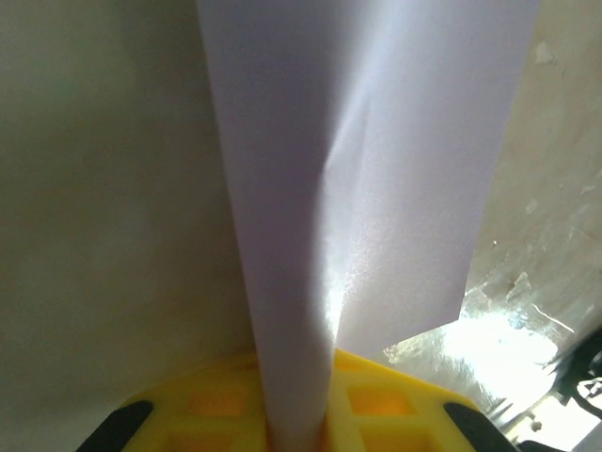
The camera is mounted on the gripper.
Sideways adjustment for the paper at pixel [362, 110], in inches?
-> 0.5 inches to the right
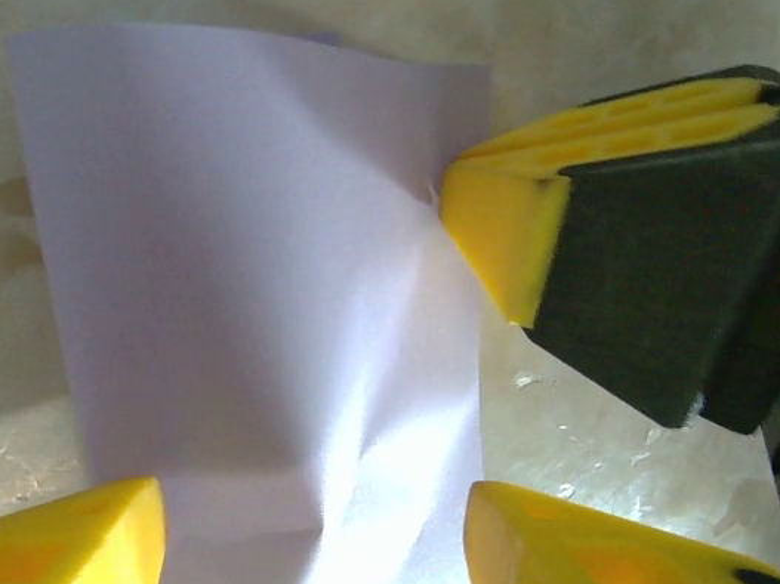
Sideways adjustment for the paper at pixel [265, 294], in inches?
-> 0.4 inches to the left
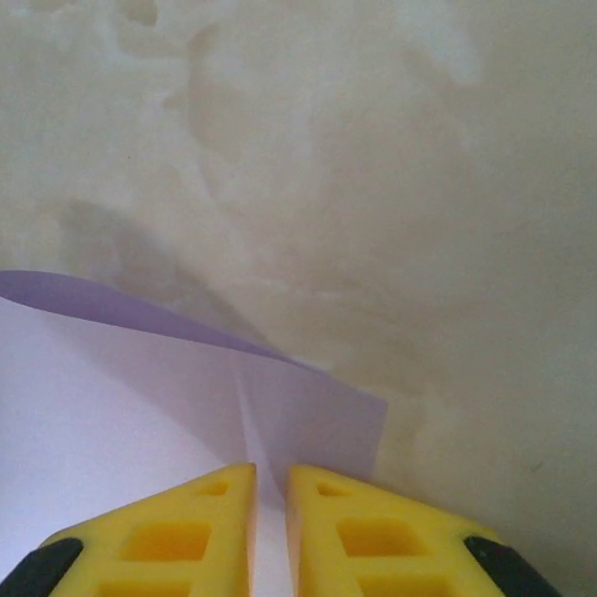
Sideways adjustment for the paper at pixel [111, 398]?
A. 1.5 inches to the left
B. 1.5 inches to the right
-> A. 1.5 inches to the left
